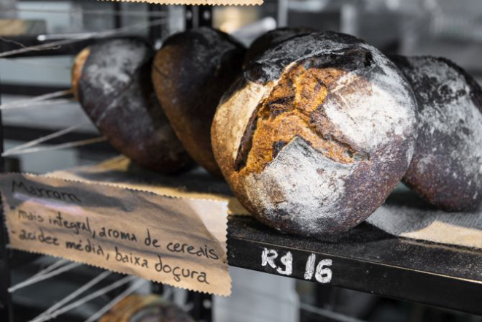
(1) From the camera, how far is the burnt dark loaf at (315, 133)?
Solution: Approx. 760 millimetres
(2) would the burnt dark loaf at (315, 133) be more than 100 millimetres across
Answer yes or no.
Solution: Yes
